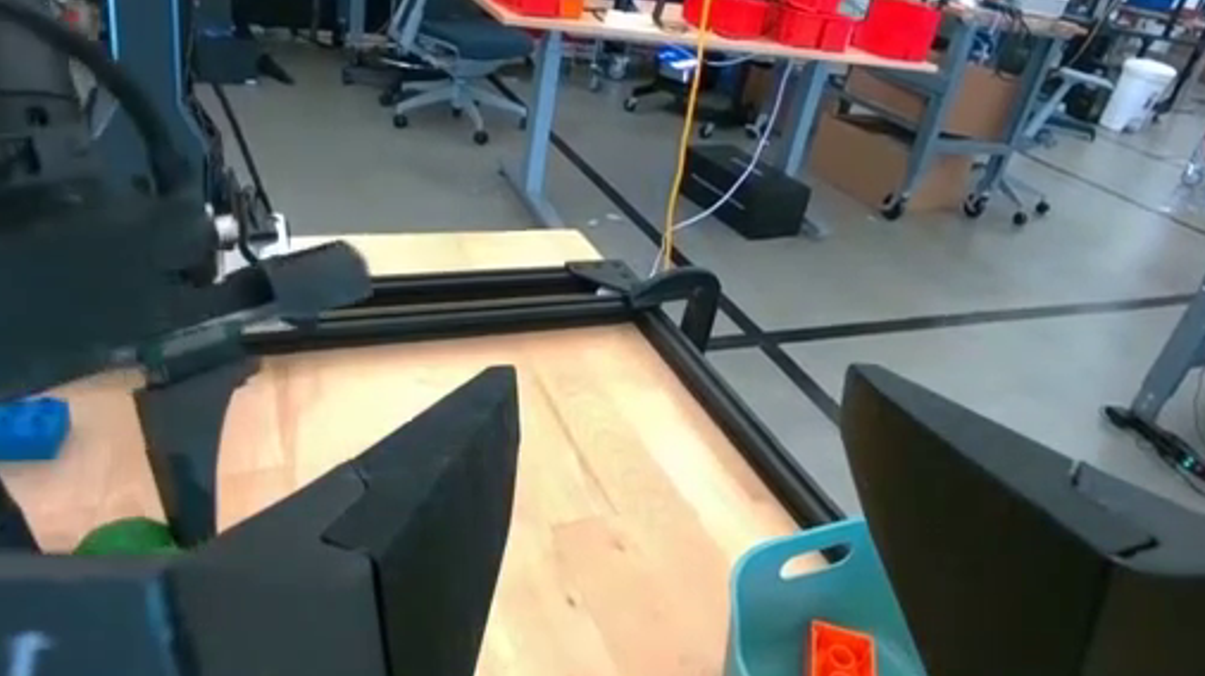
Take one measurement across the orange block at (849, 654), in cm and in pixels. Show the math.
Real size ≈ 3.4 cm
Edges: (808, 654), (875, 654)
Apparent size = 875 - 808 = 67 px
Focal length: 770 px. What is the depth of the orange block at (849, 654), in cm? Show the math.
Depth = focal length × real size / apparent size = 770 × 3.4 / 67 = 39.1 cm
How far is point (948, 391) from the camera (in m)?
2.29
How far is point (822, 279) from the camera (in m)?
2.82
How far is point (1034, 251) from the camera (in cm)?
350.0
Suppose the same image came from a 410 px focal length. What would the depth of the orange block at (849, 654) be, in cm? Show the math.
Depth = focal length × real size / apparent size = 410 × 3.4 / 67 = 20.8 cm
